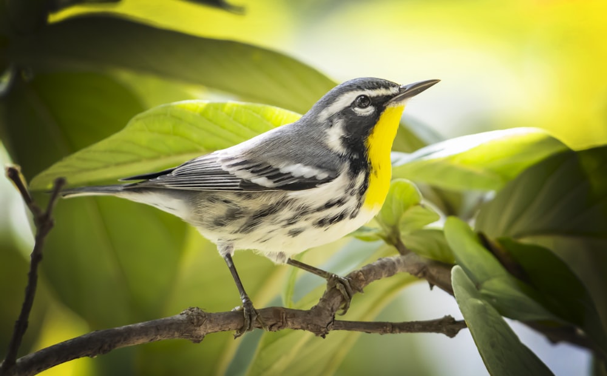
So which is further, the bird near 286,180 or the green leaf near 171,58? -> The green leaf lies farther out.
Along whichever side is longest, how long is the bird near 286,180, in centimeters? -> It measures roughly 12.3 centimeters.
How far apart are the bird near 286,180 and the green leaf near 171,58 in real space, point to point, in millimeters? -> Roughly 90 millimeters in a straight line.
